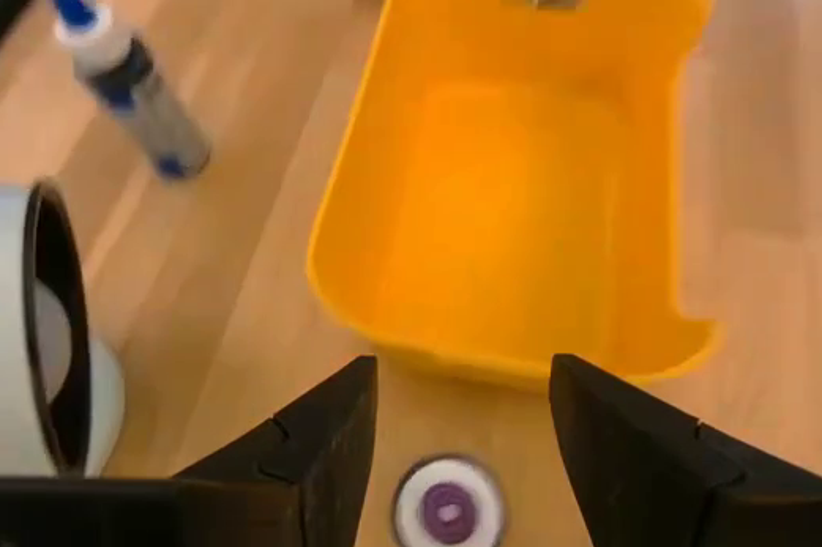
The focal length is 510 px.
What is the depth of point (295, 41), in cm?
33.6
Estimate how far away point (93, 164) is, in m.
0.304
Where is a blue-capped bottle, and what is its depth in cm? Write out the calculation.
Location: (112, 62)
Edge pixels: (103, 106), (154, 64)
Span in pixels = sqrt((154 - 103)**2 + (106 - 64)**2) = 66 px
Real span ~ 3.2 cm
Depth = focal length * real span / span in pixels = 510 * 3.2 / 66 = 24.7 cm
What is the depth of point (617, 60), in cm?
29.3
